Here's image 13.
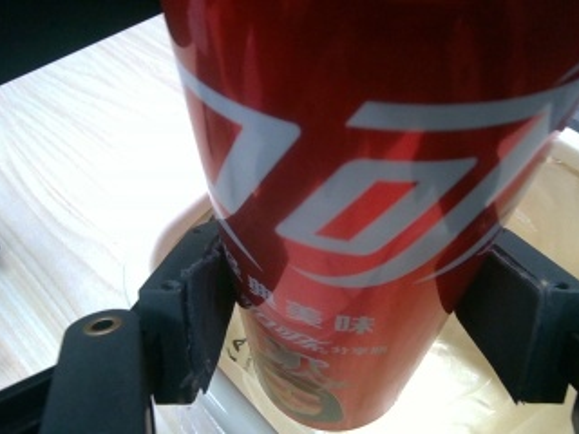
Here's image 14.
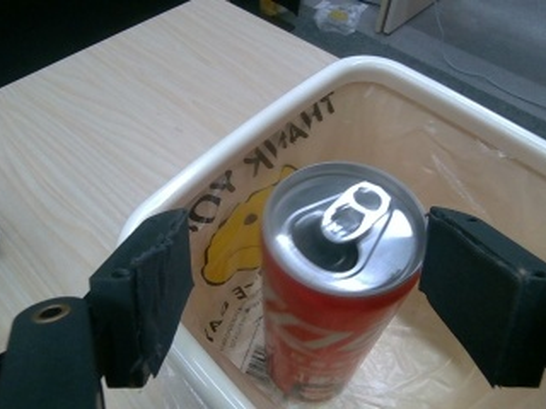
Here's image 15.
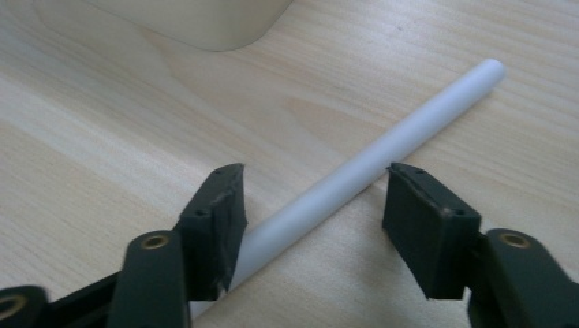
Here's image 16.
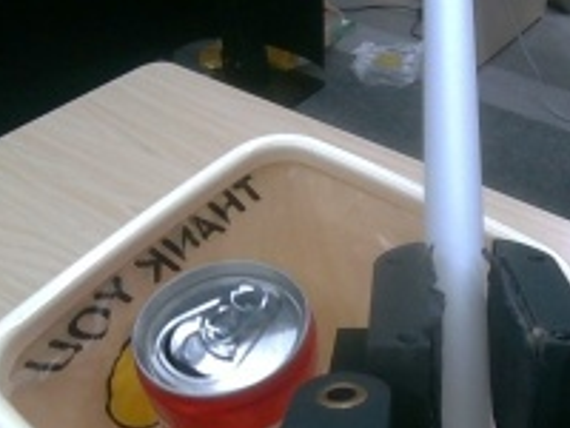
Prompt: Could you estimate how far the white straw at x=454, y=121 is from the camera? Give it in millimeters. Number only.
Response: 111

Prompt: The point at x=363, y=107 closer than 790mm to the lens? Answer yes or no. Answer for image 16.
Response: No.

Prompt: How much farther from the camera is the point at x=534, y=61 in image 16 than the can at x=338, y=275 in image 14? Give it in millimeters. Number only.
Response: 1718

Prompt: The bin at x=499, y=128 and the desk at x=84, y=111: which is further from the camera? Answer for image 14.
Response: desk

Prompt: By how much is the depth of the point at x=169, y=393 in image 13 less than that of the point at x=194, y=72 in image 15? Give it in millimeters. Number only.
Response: 64

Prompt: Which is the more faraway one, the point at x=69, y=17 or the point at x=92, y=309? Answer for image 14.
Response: point at x=69, y=17

